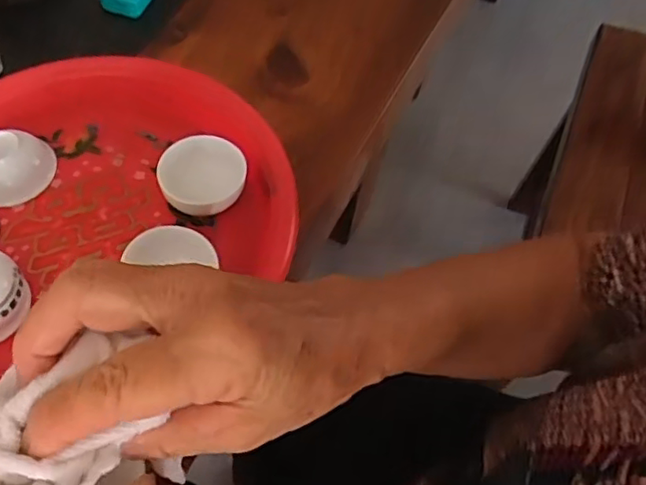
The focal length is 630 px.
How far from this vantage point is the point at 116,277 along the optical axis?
206mm

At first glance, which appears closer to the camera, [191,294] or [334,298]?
[191,294]

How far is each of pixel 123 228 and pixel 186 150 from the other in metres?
0.063

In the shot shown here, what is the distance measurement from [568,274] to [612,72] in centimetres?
76.9

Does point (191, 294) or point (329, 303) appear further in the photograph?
point (329, 303)

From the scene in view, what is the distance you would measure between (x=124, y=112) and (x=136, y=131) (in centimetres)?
1.6

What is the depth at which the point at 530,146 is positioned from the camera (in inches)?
56.23

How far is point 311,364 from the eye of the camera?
22.0 cm

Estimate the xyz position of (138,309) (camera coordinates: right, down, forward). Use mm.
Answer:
(-62, 22, 201)

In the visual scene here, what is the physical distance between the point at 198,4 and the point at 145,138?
0.505 ft

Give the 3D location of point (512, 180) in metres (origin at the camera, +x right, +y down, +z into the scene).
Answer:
(0.368, -0.129, 1.423)

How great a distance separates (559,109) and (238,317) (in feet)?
4.425

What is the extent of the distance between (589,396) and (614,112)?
78.1 centimetres

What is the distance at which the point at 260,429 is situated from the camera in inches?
8.62

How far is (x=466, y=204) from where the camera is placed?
4.353ft

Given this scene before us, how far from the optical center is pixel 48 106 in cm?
40.8

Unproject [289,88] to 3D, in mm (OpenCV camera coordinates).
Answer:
(-29, -113, 464)

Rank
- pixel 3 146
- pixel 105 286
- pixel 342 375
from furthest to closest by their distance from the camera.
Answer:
pixel 3 146
pixel 342 375
pixel 105 286

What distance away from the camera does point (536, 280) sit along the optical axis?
1.121ft

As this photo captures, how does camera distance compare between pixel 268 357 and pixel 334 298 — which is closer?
pixel 268 357

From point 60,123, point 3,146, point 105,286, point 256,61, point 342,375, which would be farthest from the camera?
point 256,61

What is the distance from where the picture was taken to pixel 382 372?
25.0cm

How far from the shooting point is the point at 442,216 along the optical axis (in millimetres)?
1281
